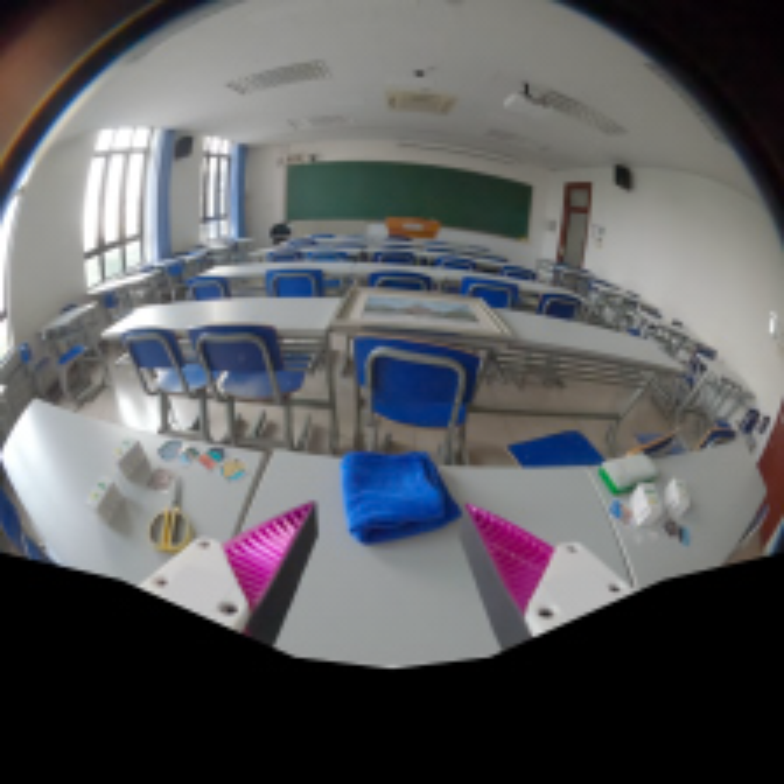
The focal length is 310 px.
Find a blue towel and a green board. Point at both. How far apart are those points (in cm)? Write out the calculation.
Blue towel: at (386, 495), depth ~ 40.6 cm
Green board: at (316, 190), depth ~ 547.3 cm
Offset across the image ~ 478.4 cm
Depth offset = 547.3 - 40.6 = 506.7 cm
Distance = sqrt(offset across the image**2 + depth offset**2) = sqrt(478.4**2 + 506.7**2) = 696.9 cm
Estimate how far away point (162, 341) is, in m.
0.93
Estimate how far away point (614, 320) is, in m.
3.66
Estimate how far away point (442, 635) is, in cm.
26.7
